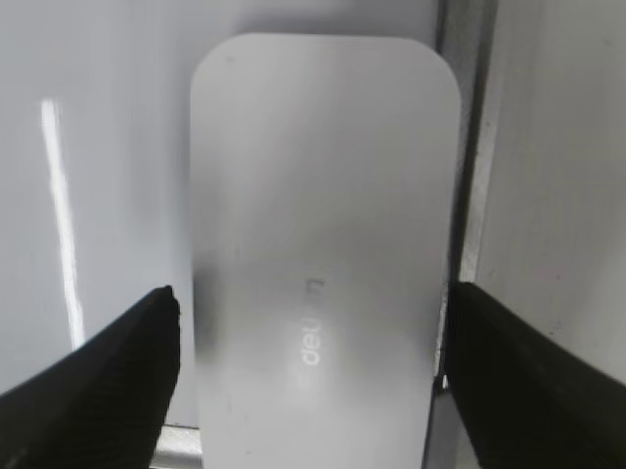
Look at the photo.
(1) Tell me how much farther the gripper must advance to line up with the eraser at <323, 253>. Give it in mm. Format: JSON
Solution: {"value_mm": 6}
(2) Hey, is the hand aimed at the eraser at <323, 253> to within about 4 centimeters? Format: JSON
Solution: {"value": true}
